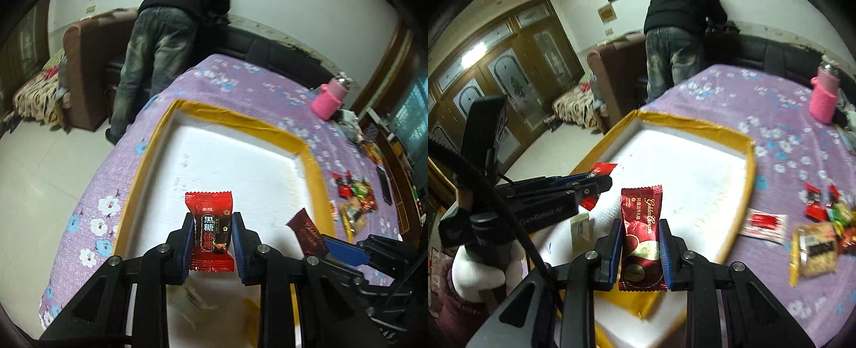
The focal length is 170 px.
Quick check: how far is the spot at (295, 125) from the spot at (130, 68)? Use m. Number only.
0.910
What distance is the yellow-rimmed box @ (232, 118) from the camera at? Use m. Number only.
0.222
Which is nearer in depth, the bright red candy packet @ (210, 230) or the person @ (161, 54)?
bright red candy packet
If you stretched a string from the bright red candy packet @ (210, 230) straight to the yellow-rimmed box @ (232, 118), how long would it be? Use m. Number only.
0.167
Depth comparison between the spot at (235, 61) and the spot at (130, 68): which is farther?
spot at (130, 68)
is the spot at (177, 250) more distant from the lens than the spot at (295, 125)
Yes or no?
No
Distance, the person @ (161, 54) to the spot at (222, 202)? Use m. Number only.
0.884
